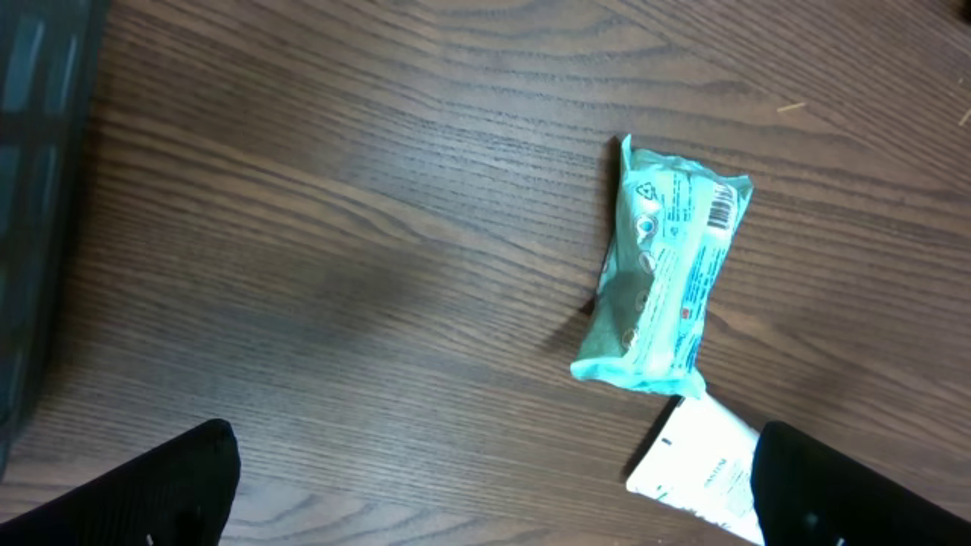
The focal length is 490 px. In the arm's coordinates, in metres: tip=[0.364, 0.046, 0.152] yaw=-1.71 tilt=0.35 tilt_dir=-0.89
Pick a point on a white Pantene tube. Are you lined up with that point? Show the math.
White Pantene tube: pixel (692, 472)
Going straight down, the gripper lands at: (409, 278)
Error right in the image ≈ 0.176 m
Error up in the image ≈ -0.134 m
Image right, in the arm's axes = (cos(yaw), sin(yaw)) = (cos(-1.71), sin(-1.71)) = (-0.139, -0.990)
Image up, in the arm's axes = (-sin(yaw), cos(yaw)) = (0.990, -0.139)
Move = error right × image right + error up × image up = 0.176 × (-0.139, -0.990) + (-0.134) × (0.990, -0.139) = (-0.157, -0.156) m
Goal = tip + move = (0.364, 0.046) + (-0.157, -0.156) = (0.207, -0.110) m
Distance to move = √((-0.157)² + (-0.156)²) = 0.221 m
Lined up (within 0.02 m)? 0.221 ≥ 0.02, so no
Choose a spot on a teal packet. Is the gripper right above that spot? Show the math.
Teal packet: pixel (683, 203)
Going straight down, the gripper lands at: (409, 278)
Error right in the image ≈ 0.131 m
Error up in the image ≈ 0.039 m
Image right, in the arm's axes = (cos(yaw), sin(yaw)) = (cos(-1.71), sin(-1.71)) = (-0.139, -0.990)
Image up, in the arm's axes = (-sin(yaw), cos(yaw)) = (0.990, -0.139)
Move = error right × image right + error up × image up = 0.131 × (-0.139, -0.990) + 0.039 × (0.990, -0.139) = (0.020, -0.135) m
Goal = tip + move = (0.364, 0.046) + (0.020, -0.135) = (0.384, -0.089) m
Distance to move = √(0.020² + (-0.135)²) = 0.136 m
Lined up (within 0.02 m)? 0.136 ≥ 0.02, so no
